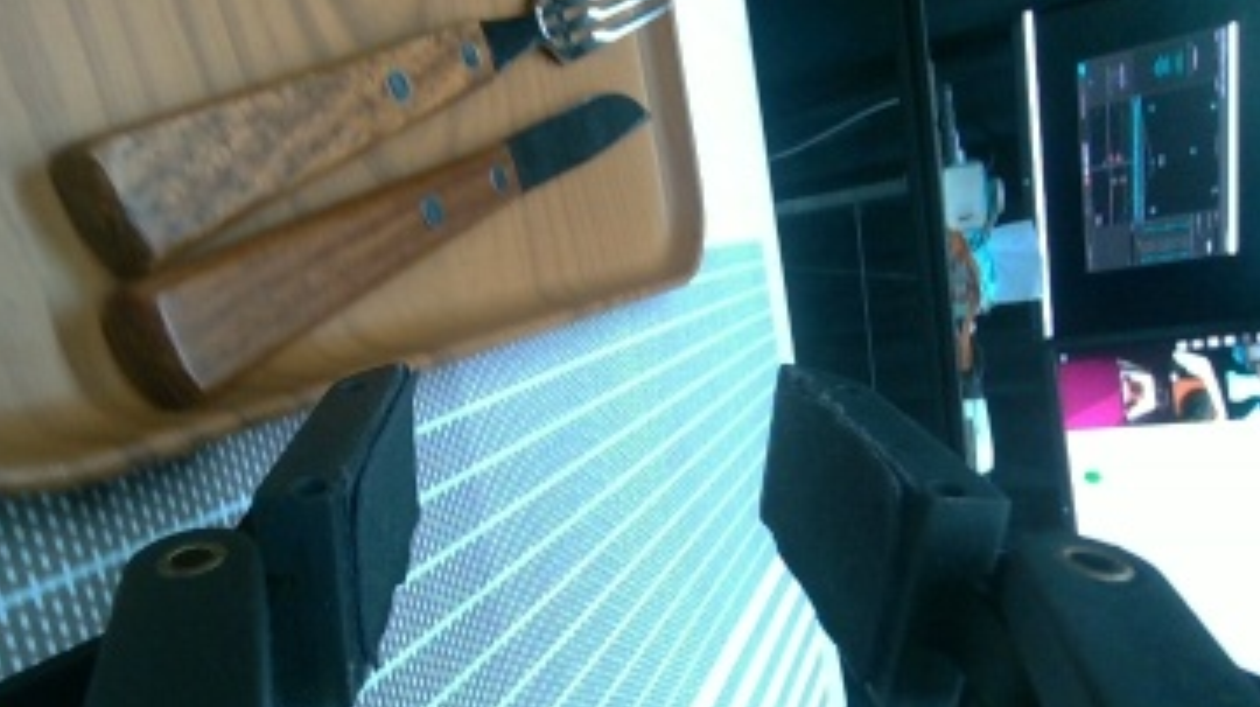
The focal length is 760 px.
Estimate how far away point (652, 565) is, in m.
0.240
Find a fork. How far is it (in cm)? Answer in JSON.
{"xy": [264, 134], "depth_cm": 10.8}
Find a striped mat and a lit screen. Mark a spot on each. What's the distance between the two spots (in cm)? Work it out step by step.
Striped mat: at (579, 687), depth ≈ 19.5 cm
Lit screen: at (1156, 145), depth ≈ 128.7 cm
Difference in the image plane ≈ 117.6 cm
Depth difference = 128.7 − 19.5 = 109.2 cm
Straight-line distance = √(difference in the image plane² + depth difference²) = √(117.6² + 109.2²) = 160.5 cm
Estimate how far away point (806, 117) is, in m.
1.586
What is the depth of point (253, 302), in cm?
10.3
